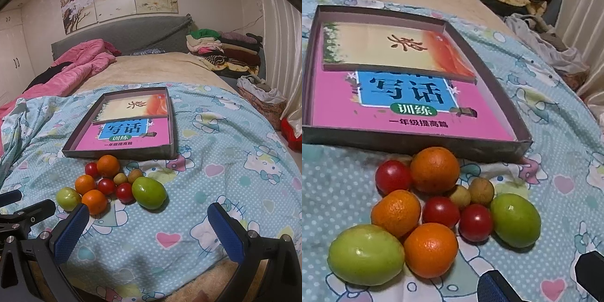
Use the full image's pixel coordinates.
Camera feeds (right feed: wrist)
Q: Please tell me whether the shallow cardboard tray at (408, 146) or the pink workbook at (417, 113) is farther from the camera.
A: The pink workbook
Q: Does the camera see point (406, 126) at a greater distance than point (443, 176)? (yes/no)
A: Yes
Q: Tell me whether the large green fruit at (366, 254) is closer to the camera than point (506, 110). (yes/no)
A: Yes
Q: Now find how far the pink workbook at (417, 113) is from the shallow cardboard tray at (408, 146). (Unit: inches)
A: 2.7 inches
